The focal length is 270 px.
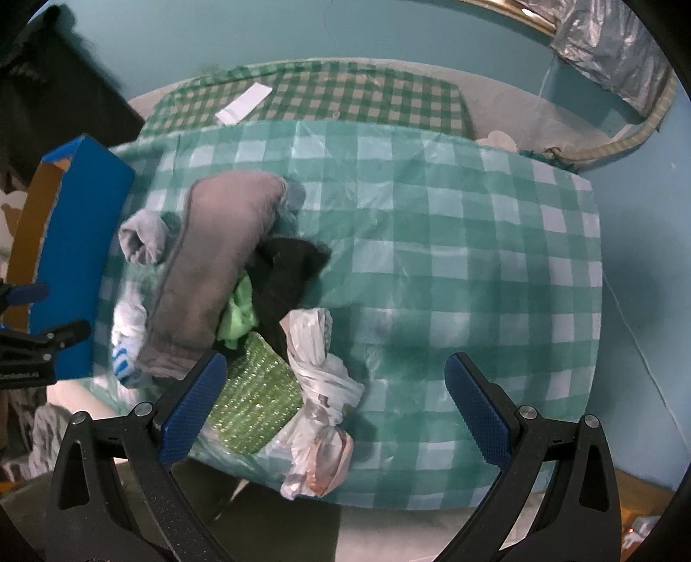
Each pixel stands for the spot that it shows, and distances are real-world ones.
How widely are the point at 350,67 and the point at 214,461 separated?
0.98 meters

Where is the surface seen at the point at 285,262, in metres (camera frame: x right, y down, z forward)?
(-0.039, -0.014, 0.209)

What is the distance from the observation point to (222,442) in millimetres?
193

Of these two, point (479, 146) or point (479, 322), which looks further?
point (479, 146)

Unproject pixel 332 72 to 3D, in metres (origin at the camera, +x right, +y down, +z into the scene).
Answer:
(-0.007, -0.663, 0.665)

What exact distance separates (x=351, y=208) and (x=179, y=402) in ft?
0.69

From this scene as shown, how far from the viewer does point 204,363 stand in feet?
0.31

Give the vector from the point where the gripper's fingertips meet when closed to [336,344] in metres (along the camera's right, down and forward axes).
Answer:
(0.001, 0.018, 0.090)

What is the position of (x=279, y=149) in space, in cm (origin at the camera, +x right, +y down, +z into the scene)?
(-6.0, -14.1, 26.1)

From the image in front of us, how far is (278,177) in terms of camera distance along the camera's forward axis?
228 mm

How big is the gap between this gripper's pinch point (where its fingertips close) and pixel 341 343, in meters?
0.09

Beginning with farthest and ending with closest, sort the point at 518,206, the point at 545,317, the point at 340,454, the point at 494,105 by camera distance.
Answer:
the point at 494,105, the point at 518,206, the point at 545,317, the point at 340,454

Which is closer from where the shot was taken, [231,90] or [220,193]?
[220,193]

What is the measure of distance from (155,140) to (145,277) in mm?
214

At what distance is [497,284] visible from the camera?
213 millimetres

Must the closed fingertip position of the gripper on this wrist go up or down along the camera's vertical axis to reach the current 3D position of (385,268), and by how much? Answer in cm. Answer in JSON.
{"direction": "up", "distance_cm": 4.6}

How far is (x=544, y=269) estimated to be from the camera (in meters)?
0.21

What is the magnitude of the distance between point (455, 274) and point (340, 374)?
130mm

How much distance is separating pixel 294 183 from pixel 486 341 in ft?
0.78

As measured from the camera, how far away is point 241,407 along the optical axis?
7.99 inches

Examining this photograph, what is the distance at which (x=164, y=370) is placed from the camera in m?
0.16

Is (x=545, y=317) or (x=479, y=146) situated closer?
(x=545, y=317)

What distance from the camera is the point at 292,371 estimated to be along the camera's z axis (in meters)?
0.21

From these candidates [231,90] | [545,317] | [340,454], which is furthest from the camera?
[231,90]

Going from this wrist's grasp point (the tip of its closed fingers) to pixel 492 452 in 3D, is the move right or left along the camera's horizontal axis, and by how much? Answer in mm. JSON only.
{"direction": "right", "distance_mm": 50}

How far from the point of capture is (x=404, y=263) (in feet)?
0.74

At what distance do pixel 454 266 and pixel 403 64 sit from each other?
778mm
